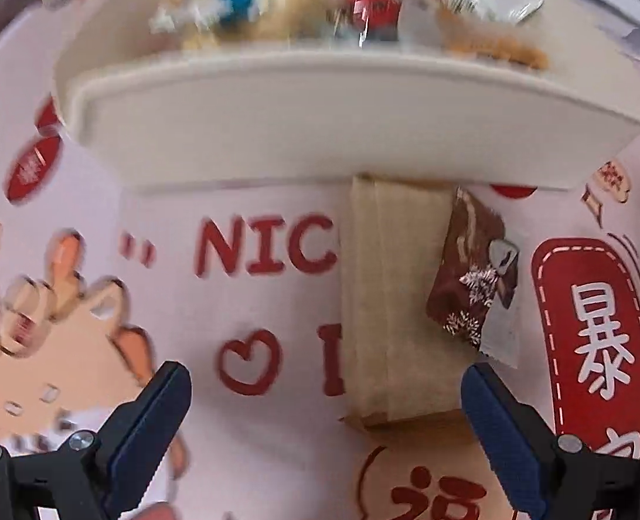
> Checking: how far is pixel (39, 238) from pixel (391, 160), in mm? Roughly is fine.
210
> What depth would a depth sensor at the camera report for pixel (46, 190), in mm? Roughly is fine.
186
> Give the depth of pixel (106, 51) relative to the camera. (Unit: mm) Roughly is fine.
150
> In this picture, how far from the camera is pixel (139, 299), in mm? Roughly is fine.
160
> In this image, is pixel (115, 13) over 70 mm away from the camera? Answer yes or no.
yes
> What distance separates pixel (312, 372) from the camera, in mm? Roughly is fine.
150
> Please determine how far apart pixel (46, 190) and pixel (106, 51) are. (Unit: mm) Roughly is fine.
101
